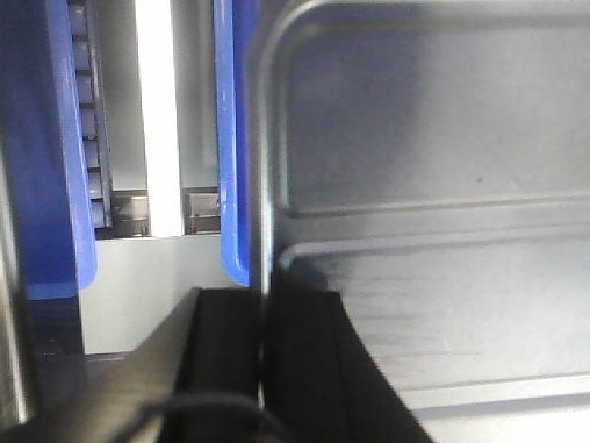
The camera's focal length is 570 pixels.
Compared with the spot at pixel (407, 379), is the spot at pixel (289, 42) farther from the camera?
no
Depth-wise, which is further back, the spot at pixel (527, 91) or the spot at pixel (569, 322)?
the spot at pixel (569, 322)
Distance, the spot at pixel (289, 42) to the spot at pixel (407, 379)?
roughly 85 mm
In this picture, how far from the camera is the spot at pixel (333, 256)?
roughly 122 mm
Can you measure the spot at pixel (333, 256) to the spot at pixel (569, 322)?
roughly 64 mm
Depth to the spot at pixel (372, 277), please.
roughly 127 mm
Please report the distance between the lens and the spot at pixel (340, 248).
roughly 122 mm
